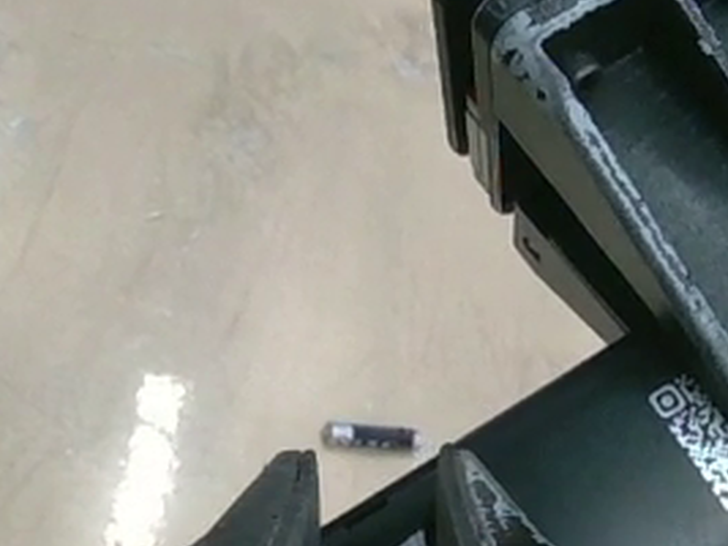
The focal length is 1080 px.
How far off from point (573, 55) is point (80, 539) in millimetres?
307

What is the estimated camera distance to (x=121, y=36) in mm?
505

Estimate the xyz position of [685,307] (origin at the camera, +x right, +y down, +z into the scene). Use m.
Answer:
(0.041, 0.004, 0.136)

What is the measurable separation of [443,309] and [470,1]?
1.164ft

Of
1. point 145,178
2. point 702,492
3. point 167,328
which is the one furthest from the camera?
point 145,178

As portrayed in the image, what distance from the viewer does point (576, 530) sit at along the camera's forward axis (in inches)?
5.50

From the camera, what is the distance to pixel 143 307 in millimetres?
445

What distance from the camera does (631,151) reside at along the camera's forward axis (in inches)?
5.80

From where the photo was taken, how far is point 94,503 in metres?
0.399

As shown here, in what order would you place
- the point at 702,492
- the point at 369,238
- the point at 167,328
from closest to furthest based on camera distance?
1. the point at 702,492
2. the point at 167,328
3. the point at 369,238

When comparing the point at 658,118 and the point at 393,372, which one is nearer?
the point at 658,118

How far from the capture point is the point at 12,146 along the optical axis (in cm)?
45.6

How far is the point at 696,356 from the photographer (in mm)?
138

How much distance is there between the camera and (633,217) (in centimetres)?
13.8

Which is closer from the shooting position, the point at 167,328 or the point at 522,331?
the point at 167,328

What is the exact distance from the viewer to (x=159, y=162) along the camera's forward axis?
18.93 inches

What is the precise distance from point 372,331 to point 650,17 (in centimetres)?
34.3

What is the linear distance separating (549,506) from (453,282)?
0.375 m

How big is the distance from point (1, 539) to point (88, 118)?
0.189 m

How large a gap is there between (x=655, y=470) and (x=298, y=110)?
0.405 meters

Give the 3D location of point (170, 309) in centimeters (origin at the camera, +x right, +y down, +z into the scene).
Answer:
(-8.0, 1.6, 44.9)

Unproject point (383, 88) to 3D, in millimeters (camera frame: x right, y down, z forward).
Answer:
(10, -93, 554)

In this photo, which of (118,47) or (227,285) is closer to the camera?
(227,285)
